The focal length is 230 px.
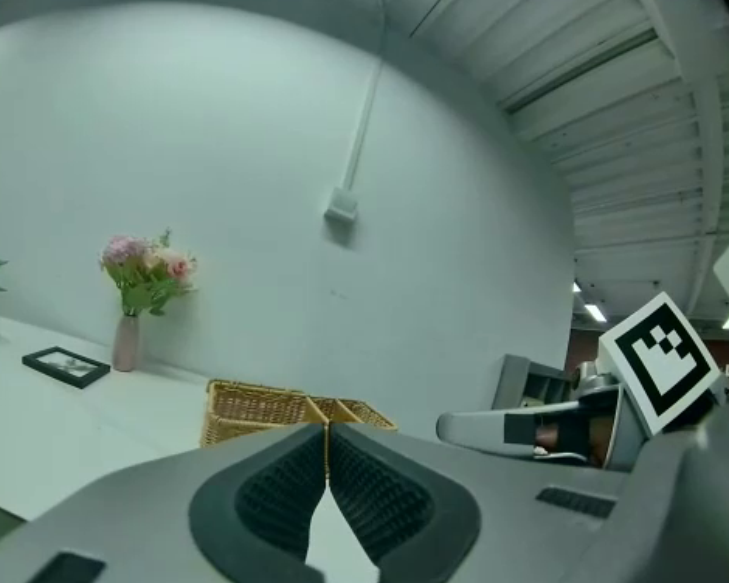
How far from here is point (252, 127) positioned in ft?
2.101

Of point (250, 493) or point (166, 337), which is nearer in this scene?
point (250, 493)

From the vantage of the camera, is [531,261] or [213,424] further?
[531,261]

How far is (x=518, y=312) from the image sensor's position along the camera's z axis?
1239 mm

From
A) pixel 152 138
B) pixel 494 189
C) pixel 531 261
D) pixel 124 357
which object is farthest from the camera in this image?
pixel 531 261

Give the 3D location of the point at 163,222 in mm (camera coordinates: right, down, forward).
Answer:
(-557, -210, 510)

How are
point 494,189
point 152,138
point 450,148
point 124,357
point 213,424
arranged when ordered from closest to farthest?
point 213,424
point 124,357
point 152,138
point 450,148
point 494,189

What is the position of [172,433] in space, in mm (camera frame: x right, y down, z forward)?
(-300, 227, 259)

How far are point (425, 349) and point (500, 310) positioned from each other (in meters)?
0.536

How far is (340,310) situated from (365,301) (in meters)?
0.095

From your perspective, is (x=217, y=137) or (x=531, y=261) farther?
(x=531, y=261)

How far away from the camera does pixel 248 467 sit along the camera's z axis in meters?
0.057

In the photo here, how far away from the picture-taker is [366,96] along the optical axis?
2.816ft

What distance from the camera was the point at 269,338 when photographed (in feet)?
2.079

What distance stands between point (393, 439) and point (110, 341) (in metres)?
0.788

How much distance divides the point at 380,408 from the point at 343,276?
0.490 meters

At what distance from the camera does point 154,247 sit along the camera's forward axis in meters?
0.402

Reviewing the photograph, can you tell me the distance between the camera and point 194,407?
363 millimetres

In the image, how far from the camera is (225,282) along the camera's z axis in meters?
0.587

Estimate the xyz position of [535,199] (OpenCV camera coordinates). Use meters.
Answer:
(1.200, -0.645, 1.451)

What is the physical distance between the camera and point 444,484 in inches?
2.19

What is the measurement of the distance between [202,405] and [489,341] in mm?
1190

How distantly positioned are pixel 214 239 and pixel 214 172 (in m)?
0.215
